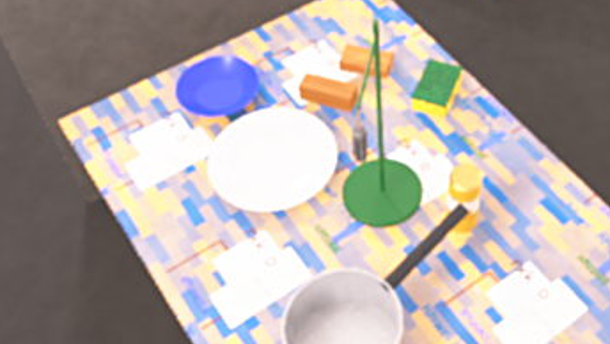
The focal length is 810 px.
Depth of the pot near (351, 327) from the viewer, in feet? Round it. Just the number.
4
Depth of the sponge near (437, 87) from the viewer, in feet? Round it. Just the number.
5
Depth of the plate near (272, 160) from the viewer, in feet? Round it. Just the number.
5
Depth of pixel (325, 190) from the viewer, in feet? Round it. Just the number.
5
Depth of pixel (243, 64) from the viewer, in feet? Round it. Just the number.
5
